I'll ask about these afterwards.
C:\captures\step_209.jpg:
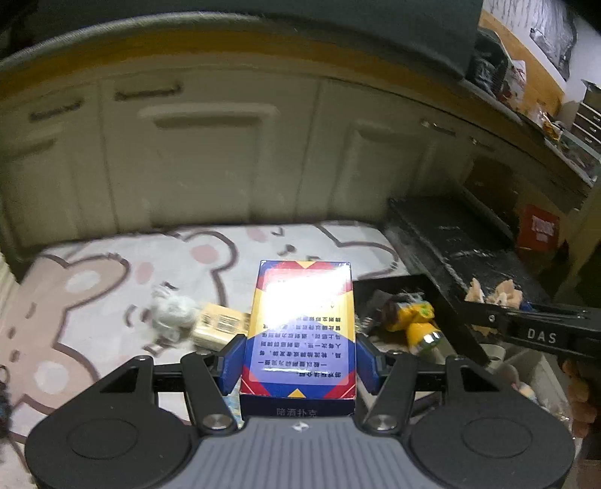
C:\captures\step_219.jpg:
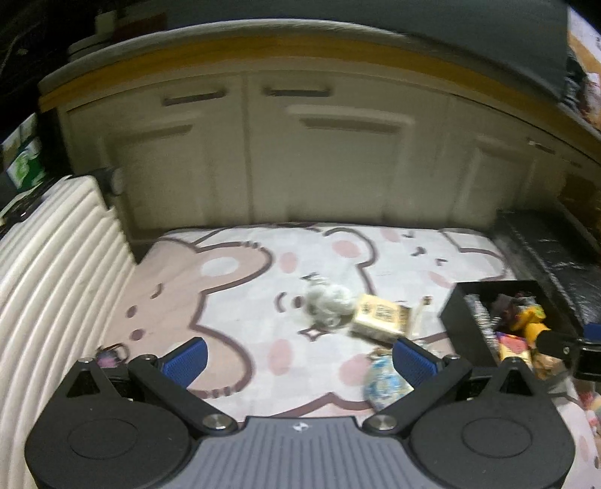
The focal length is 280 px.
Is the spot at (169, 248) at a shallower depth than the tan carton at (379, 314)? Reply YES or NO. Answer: NO
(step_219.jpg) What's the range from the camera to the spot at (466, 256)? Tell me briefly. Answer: The spot at (466, 256) sits 505 millimeters from the camera.
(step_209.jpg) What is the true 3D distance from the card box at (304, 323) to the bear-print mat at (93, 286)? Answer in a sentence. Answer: Measured in 3D, the distance from the card box at (304, 323) to the bear-print mat at (93, 286) is 377 millimeters.
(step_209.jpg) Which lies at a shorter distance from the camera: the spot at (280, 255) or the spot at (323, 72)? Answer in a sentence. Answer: Between the spot at (280, 255) and the spot at (323, 72), the one that comes first in depth is the spot at (323, 72).
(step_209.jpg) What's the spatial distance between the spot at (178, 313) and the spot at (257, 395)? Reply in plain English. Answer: Straight-line distance, the spot at (178, 313) to the spot at (257, 395): 226 millimeters.
